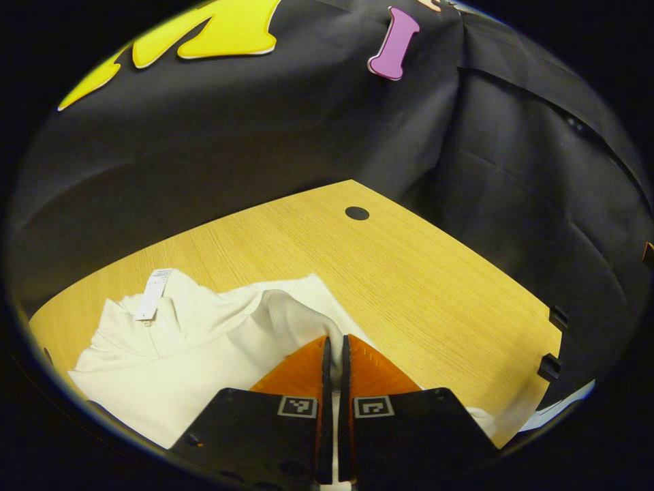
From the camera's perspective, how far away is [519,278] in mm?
718

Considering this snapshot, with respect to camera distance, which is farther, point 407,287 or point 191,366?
point 407,287

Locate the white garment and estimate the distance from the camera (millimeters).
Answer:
[180, 348], 175 millimeters

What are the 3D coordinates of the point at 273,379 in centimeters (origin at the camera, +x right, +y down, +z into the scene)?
(-2.7, 7.2, 8.3)

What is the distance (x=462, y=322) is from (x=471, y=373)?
9.0cm

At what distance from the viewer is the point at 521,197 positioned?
580 mm

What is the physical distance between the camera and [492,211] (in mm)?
662

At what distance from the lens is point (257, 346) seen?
184 mm

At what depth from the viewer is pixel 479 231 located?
0.72m

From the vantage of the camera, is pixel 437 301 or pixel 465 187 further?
pixel 465 187

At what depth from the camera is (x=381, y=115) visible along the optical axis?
0.42 m

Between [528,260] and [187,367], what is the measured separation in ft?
3.90

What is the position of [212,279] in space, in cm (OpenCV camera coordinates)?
(-15.9, 5.3, 27.0)

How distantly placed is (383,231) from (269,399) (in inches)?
14.92

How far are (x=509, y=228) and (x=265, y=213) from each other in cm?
90.1

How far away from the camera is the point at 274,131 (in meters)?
0.31

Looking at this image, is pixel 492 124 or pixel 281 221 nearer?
pixel 281 221

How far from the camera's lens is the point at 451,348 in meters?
0.22
